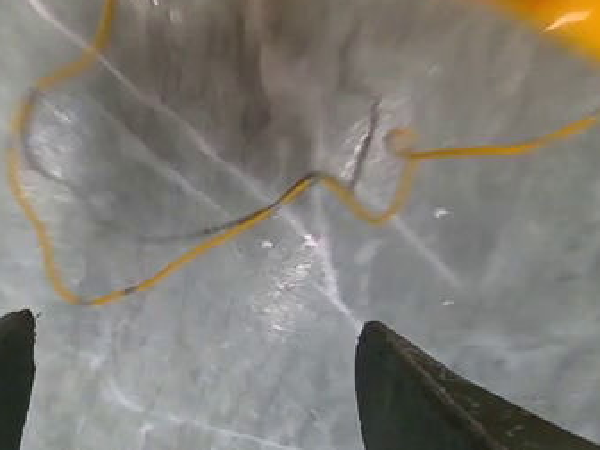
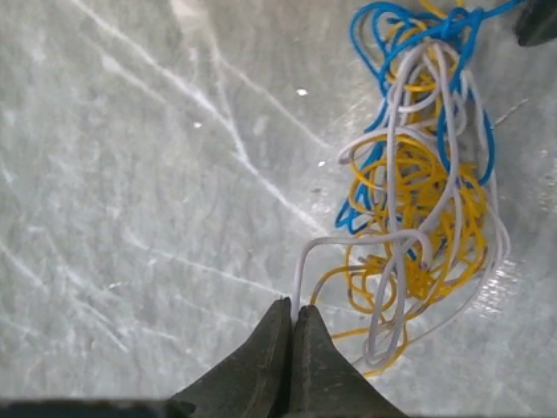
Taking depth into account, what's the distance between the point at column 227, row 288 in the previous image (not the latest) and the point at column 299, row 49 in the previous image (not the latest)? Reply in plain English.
approx 0.071 m
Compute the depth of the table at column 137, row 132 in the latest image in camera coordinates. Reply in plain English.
0.245 m from the camera.
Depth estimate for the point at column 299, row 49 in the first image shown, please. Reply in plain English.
The camera is 0.184 m from the point at column 299, row 49 in the first image shown.
